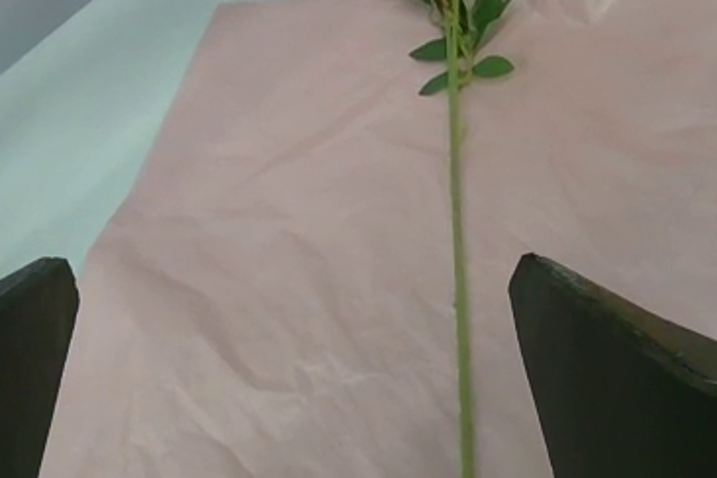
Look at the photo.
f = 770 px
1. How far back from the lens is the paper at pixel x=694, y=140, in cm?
Around 43.9 centimetres.
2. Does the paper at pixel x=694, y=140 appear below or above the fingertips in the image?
Above.
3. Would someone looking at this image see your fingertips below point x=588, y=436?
Nope.
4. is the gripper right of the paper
Nope.
